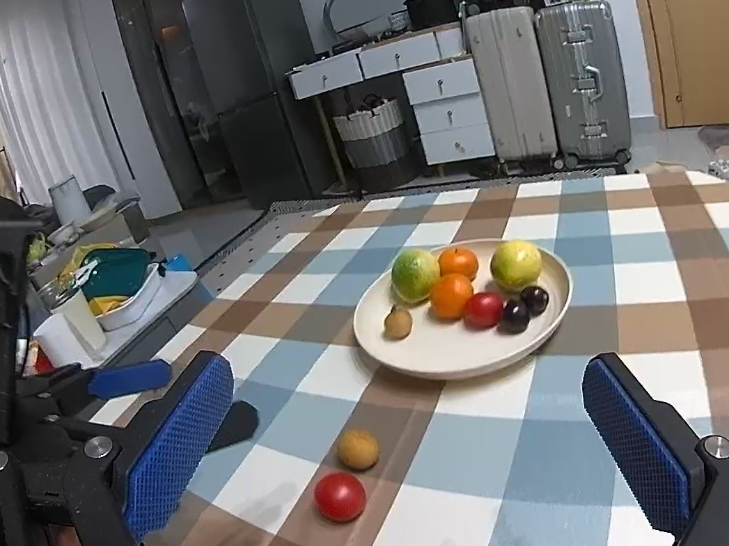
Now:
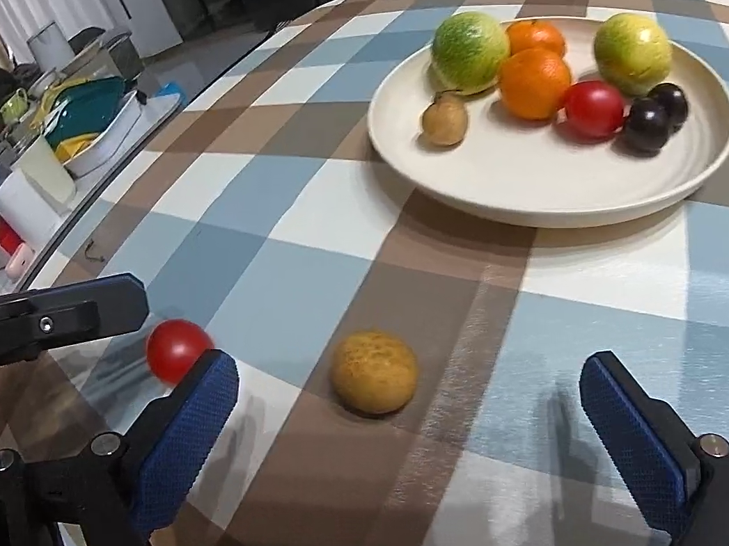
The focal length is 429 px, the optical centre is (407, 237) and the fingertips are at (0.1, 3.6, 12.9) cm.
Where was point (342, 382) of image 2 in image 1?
[342, 452]
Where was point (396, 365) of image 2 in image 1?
[368, 442]
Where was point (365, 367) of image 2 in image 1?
[353, 442]
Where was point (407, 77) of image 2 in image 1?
[378, 292]
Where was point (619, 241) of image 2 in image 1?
[491, 382]
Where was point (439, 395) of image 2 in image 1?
[390, 461]
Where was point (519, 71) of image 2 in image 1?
[440, 291]
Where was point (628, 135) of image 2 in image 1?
[504, 323]
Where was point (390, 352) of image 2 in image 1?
[365, 436]
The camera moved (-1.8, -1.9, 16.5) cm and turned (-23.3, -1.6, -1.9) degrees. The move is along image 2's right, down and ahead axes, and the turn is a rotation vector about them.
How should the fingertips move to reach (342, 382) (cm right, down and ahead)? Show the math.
In image 1: (342, 452)
Lens distortion: too large to triangulate
Depth by eye ≈ 13.7 cm
Right of the camera ≈ -2.2 cm
Down from the camera ≈ 4.9 cm
Offset = (right, down, depth) - fingertips = (-2.2, 4.9, 13.7) - (0.1, 3.6, 12.9) = (-2.3, 1.3, 0.8) cm
Between the fingers? maybe
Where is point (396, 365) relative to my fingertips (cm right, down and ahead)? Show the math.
In image 1: (368, 442)
Lens distortion: too large to triangulate
Depth by eye ≈ 13.5 cm
Right of the camera = (x - centre x) · depth / focal length = (396 - 407) · 13.5 / 429 = -0.3 cm
Down from the camera = (y - centre y) · depth / focal length = (365 - 237) · 13.5 / 429 = 4.0 cm
Offset = (right, down, depth) - fingertips = (-0.3, 4.0, 13.5) - (0.1, 3.6, 12.9) = (-0.4, 0.4, 0.6) cm
Between the fingers? yes
